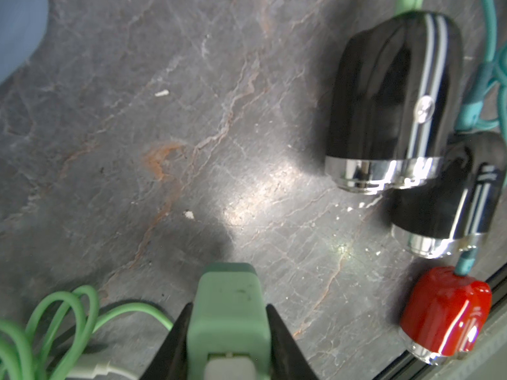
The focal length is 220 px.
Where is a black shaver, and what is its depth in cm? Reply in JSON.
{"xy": [395, 106], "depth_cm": 8.6}
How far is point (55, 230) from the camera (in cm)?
9.3
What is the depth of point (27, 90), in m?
0.077
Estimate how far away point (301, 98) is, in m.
0.108
